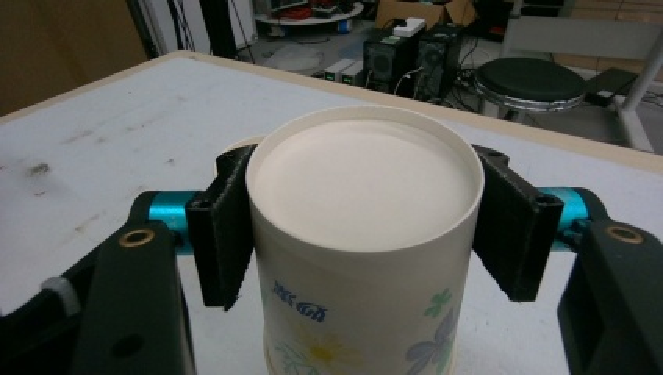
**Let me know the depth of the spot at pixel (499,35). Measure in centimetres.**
261.7 cm.

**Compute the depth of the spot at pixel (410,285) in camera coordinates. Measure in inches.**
3.0 in.

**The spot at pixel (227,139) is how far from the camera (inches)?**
17.2 in.

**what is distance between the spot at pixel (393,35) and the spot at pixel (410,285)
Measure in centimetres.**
178.0 cm.

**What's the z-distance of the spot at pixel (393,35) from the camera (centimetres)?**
165.7 cm.

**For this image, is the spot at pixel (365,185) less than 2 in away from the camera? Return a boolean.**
False

